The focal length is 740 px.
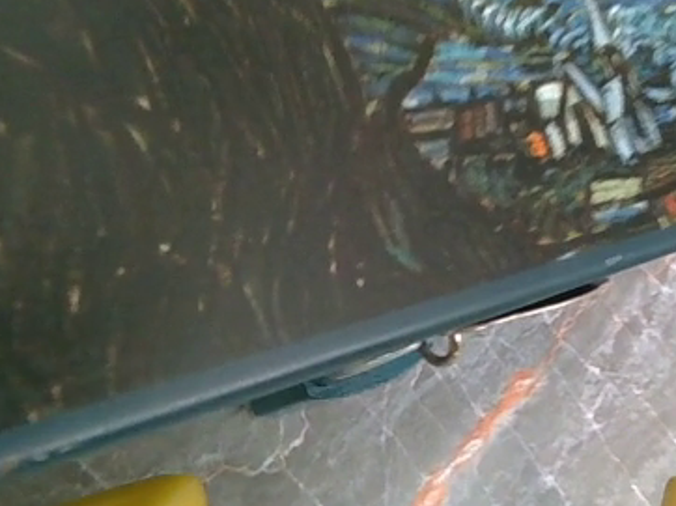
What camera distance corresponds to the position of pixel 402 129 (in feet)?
0.215

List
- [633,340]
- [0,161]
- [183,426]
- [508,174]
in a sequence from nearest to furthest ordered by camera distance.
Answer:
1. [0,161]
2. [508,174]
3. [183,426]
4. [633,340]

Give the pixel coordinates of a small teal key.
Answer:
[325, 383]

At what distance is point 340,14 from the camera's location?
2.54 inches

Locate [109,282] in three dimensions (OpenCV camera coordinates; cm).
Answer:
(-1.5, 0.2, 5.2)

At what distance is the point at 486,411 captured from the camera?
153 millimetres

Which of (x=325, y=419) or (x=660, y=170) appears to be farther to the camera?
(x=325, y=419)

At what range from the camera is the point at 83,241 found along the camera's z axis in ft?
0.169

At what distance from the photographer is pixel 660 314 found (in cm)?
18.3

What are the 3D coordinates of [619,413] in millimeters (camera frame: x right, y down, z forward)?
(67, 39, 170)

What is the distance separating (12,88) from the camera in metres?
0.051

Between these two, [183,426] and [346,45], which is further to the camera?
[183,426]

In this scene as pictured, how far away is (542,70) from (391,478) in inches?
3.59

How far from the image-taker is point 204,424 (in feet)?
0.419

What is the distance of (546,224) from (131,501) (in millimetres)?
55

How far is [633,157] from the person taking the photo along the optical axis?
79 mm

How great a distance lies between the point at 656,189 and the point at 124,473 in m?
0.091

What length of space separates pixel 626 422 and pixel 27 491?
0.128 meters
